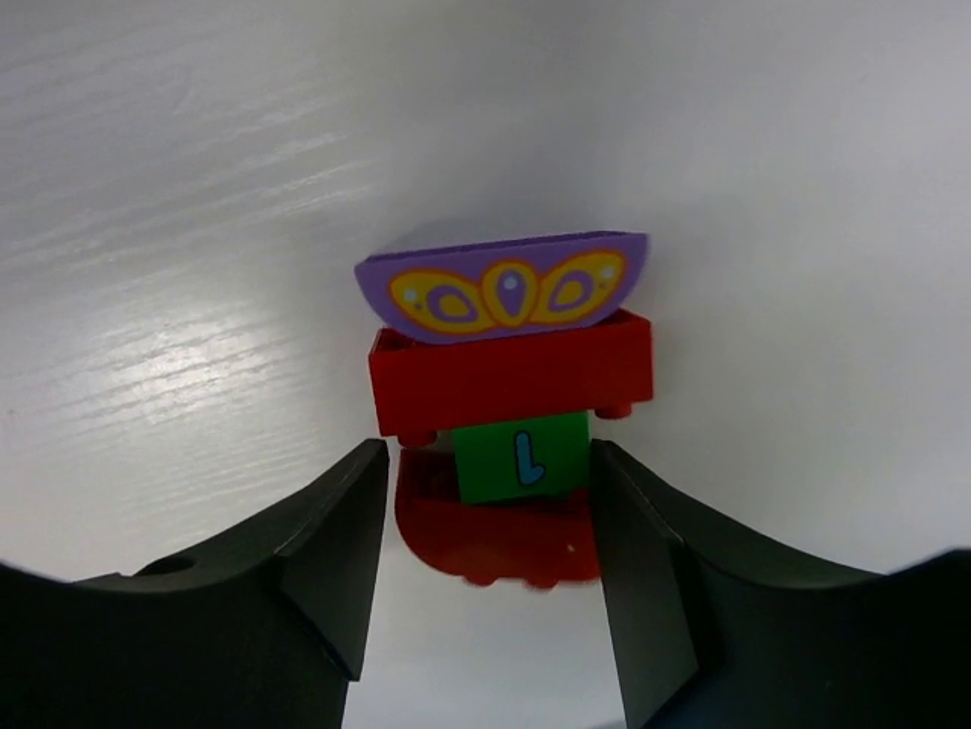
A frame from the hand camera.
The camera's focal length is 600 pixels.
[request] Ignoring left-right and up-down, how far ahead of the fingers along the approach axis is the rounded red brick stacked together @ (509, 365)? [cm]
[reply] about 0.6 cm
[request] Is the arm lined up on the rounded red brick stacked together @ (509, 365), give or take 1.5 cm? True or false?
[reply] false
